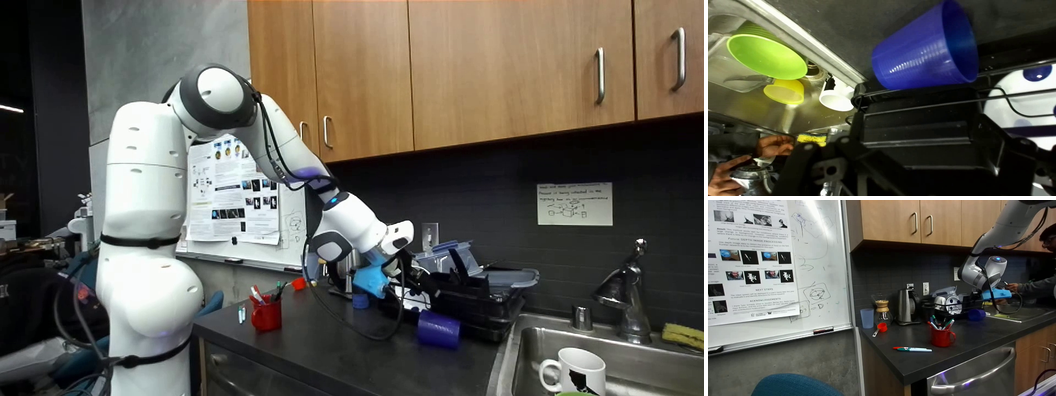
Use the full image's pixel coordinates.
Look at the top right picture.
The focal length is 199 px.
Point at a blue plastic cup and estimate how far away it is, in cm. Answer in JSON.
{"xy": [917, 51], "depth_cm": 18.0}
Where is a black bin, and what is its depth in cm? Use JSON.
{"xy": [917, 133], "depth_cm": 20.9}
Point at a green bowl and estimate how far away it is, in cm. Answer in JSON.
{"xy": [766, 57], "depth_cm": 40.4}
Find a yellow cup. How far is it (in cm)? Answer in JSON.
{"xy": [785, 91], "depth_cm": 61.0}
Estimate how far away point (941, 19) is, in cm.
16.3
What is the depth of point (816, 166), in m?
0.098
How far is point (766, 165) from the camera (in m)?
0.719
